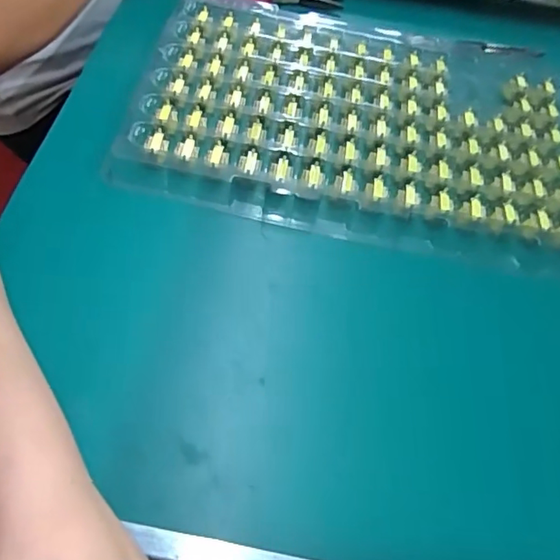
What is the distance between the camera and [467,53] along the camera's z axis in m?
0.438

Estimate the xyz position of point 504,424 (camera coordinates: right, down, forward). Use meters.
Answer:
(0.349, 0.226, 0.861)

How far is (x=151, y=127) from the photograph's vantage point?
0.350 metres

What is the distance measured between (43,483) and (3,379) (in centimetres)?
4.7

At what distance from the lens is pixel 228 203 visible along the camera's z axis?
34.9 centimetres

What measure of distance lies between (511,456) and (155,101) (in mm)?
789

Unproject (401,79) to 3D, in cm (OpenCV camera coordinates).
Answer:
(9.6, -16.5, 42.3)

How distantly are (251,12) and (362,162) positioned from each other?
6.94 inches

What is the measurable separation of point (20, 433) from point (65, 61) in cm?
49.1

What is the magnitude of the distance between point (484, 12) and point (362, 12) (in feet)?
0.372

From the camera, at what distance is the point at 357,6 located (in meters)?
0.484

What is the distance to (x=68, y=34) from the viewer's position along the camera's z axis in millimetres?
524

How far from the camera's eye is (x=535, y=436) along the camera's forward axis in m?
0.879

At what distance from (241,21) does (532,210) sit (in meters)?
0.272

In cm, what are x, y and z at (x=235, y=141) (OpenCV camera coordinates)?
(-3.3, -9.8, 35.6)

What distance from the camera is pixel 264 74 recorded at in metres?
0.395

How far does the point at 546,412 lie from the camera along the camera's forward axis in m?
0.872

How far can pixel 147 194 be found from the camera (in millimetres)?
347
